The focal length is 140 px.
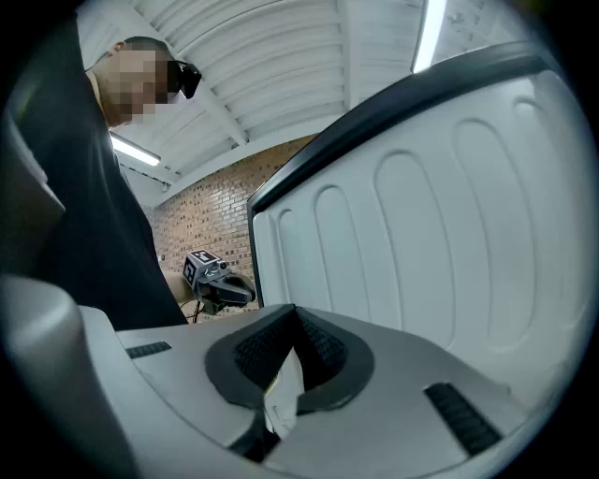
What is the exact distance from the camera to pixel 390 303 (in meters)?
0.088

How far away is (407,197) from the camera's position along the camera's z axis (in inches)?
3.20

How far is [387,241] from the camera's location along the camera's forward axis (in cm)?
9.2

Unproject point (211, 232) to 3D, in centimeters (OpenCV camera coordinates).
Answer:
(-123.6, -5.7, 178.5)

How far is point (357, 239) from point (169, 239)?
3.110 m

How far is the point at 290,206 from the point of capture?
15.7 cm

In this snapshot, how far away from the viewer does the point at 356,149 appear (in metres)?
0.104

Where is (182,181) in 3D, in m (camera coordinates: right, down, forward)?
(-2.177, -1.030, 2.071)

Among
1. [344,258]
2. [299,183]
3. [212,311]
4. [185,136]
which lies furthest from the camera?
[185,136]

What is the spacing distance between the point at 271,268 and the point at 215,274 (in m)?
0.220

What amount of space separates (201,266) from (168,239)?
2.863 metres

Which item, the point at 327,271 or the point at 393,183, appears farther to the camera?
the point at 327,271

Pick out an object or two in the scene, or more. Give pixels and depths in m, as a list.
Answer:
- fridge door [422, 224]: 0.076 m

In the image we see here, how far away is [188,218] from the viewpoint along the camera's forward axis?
1944 millimetres

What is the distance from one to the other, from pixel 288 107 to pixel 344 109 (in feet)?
2.418

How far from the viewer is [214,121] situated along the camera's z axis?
1384mm

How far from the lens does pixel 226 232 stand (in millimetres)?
1716

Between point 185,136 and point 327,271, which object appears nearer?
point 327,271
